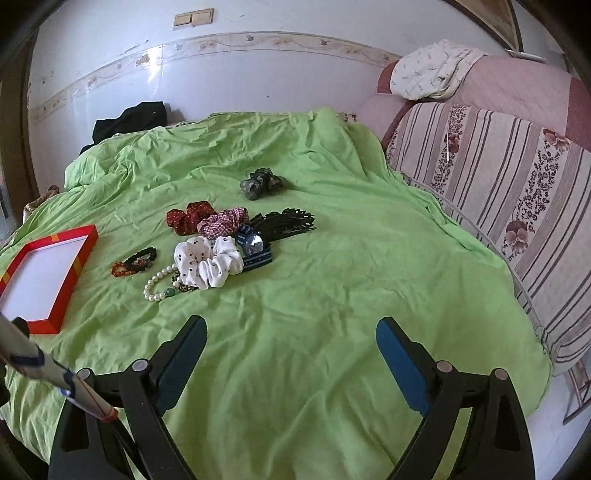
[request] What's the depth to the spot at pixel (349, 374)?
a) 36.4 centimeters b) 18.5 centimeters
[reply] b
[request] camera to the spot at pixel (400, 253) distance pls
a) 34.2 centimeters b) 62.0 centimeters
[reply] a
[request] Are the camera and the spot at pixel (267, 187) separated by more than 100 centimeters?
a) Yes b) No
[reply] b
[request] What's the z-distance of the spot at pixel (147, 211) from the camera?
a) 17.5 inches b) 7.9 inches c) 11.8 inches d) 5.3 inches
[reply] a
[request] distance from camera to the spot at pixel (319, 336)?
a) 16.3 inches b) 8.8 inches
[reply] b
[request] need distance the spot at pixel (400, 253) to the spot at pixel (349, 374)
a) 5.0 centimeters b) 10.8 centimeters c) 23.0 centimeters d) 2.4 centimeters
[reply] c
